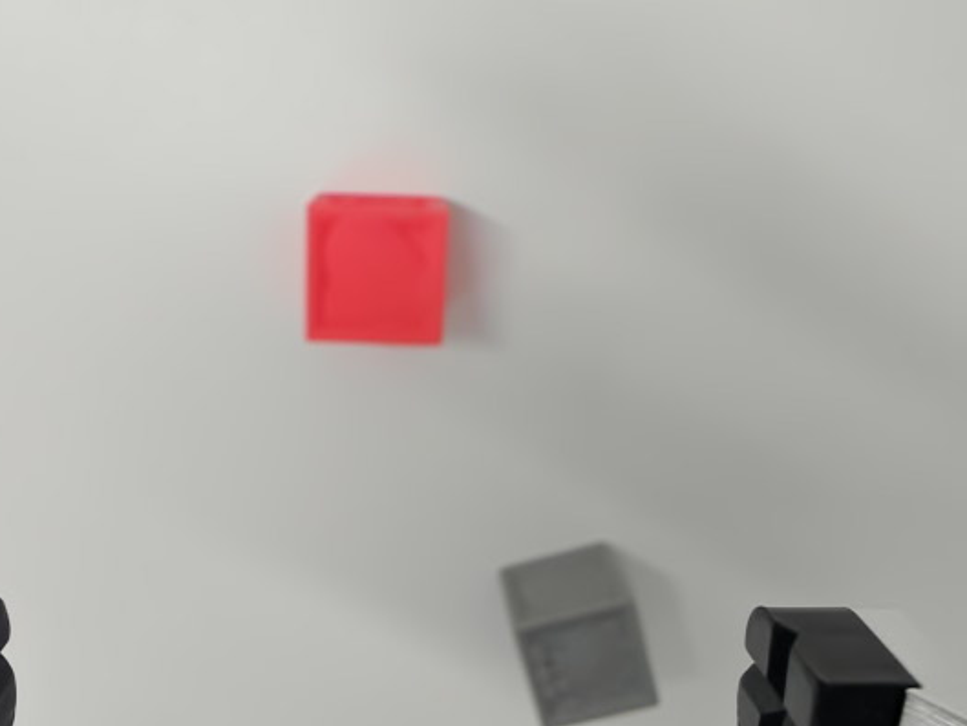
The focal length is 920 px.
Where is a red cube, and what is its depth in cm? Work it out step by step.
Pixel: (375, 244)
Opposite edges: (310, 265), (445, 271)
Apparent span = √((445 - 310)² + (271 - 265)²) = 135 px
Real span ≈ 5.2 cm
Distance = focal length × real span / apparent span = 920 × 5.2 / 135 = 35.4 cm
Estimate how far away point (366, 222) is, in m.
0.352
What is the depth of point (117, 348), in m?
0.419
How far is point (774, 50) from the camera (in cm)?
38.4
